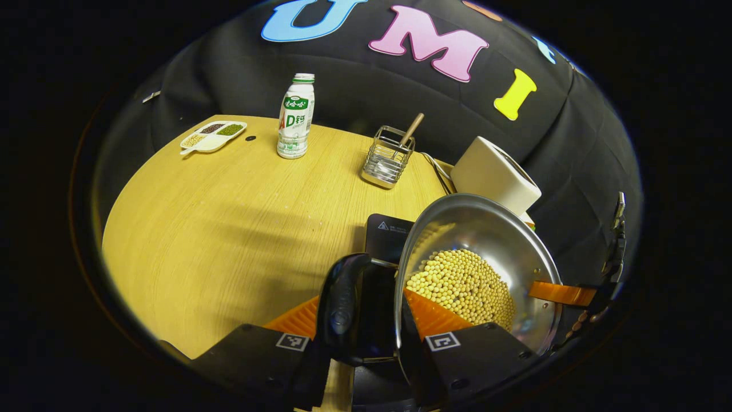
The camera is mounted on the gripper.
<question>Give me the depth of the pot at pixel 486,240. Use cm. Leave out the unit.</question>
<answer>22.8</answer>
<question>Estimate the distance between the camera and the surface at 327,133. Use cm. Leave out the unit.</question>
<answer>48.7</answer>
<question>How far does the surface at 435,120 sit from the pot at pixel 486,240, in cm? Leave out the unit.</question>
<answer>51.6</answer>
<question>How much distance separates the camera from the surface at 245,159, in cm? Leave out the unit.</question>
<answer>31.3</answer>
<question>Can you tell how far the surface at 315,185 is from the camera, in cm? Leave out the unit.</question>
<answer>31.8</answer>
<question>Give me the direct distance from the surface at 315,185 to the surface at 245,159. Use cm. Leave out the unit.</question>
<answer>18.1</answer>
<question>Is the surface at 435,120 or is the surface at 504,298 the farther one from the camera?</question>
<answer>surface at 435,120</answer>
<question>Compute the depth of the surface at 464,123 in camera coordinates. Use cm. Leave out the unit.</question>
<answer>53.3</answer>
